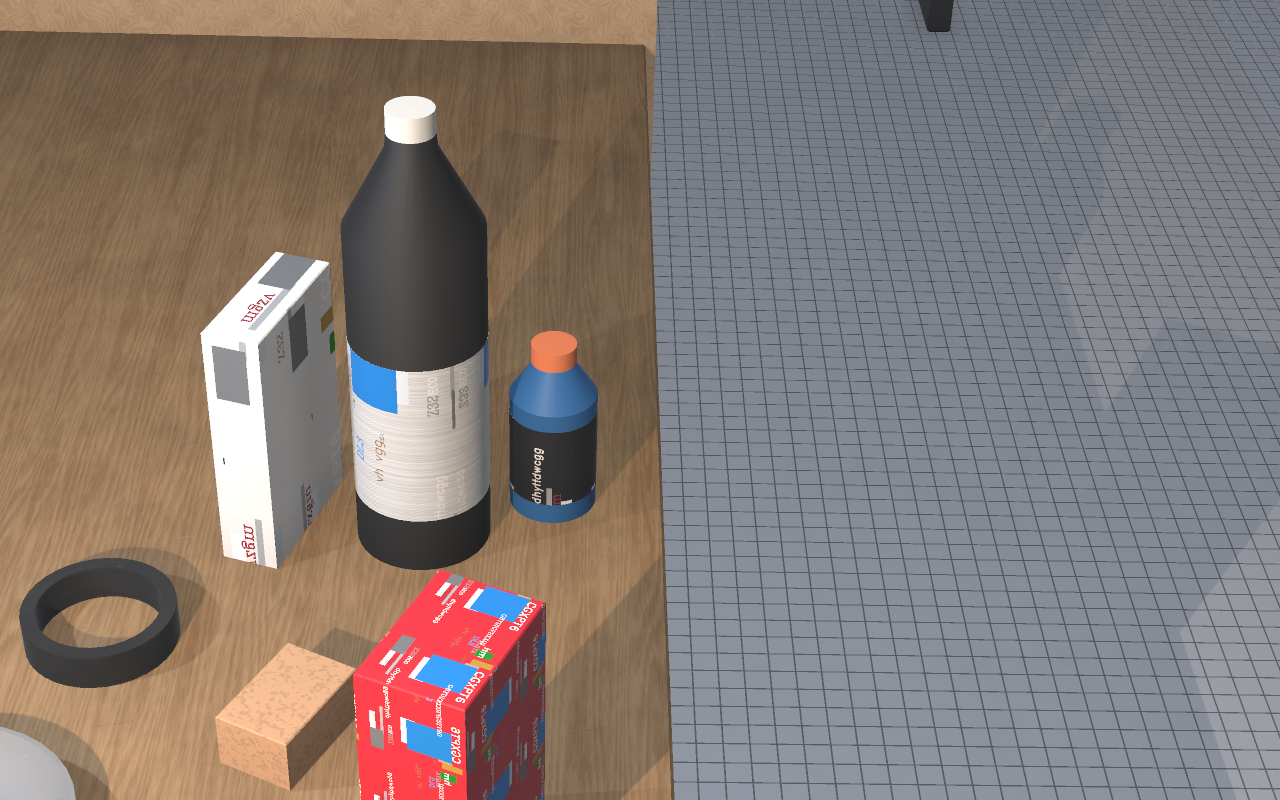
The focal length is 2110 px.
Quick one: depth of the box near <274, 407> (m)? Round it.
1.3 m
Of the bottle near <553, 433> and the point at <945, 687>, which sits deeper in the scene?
the point at <945, 687>
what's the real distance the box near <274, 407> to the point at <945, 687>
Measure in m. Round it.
1.1 m
